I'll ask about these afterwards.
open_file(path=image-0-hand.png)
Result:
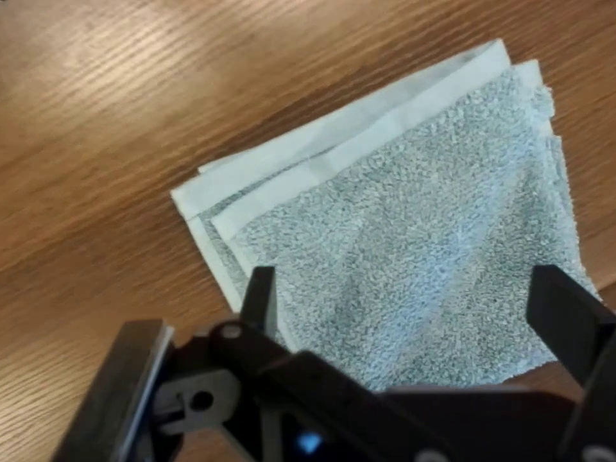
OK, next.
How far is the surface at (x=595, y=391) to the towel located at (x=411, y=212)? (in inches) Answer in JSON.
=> {"result_in": 6.4}
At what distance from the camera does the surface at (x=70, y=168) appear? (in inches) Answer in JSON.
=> {"result_in": 9.3}
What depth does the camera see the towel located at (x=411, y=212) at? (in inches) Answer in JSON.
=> {"result_in": 9.5}
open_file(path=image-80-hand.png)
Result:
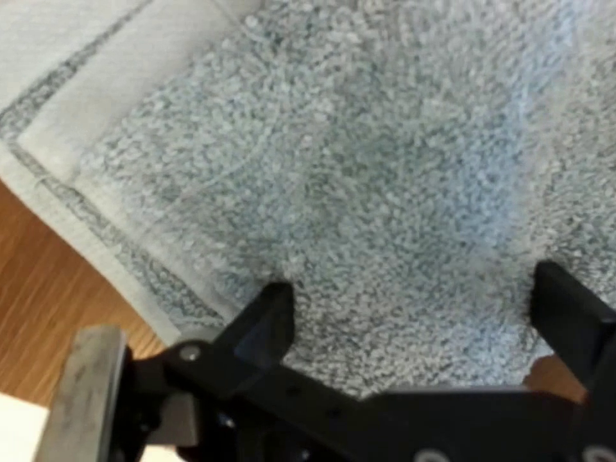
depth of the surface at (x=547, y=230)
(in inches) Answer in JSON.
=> {"result_in": 5.7}
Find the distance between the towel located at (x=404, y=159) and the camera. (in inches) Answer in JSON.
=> {"result_in": 5.2}
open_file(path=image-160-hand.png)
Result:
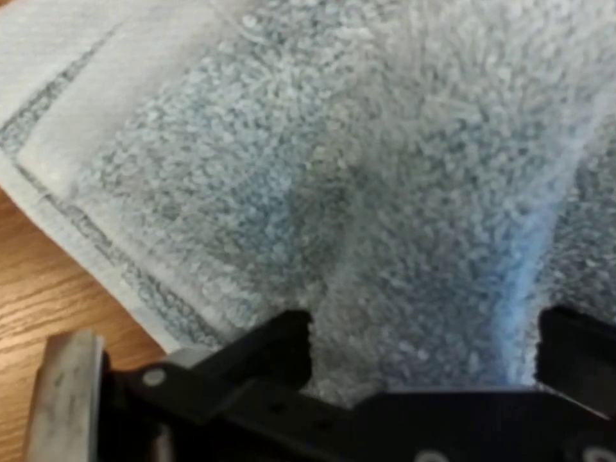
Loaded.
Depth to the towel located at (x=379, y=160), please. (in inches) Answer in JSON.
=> {"result_in": 4.7}
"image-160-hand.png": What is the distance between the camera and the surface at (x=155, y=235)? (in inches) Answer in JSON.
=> {"result_in": 5.0}
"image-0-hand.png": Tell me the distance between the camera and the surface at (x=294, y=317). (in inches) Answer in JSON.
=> {"result_in": 9.9}
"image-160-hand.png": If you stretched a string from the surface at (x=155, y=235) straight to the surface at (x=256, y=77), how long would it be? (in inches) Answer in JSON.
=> {"result_in": 1.9}
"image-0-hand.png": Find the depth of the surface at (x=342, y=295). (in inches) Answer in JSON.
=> {"result_in": 9.8}
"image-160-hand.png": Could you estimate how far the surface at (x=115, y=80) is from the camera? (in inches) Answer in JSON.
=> {"result_in": 4.7}
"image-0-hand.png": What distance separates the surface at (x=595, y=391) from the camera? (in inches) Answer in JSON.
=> {"result_in": 3.2}
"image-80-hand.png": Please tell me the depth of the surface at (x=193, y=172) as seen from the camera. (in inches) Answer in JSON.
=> {"result_in": 5.1}
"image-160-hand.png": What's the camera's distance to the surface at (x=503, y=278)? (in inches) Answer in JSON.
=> {"result_in": 4.8}
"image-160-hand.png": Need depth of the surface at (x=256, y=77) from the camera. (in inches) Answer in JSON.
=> {"result_in": 4.7}
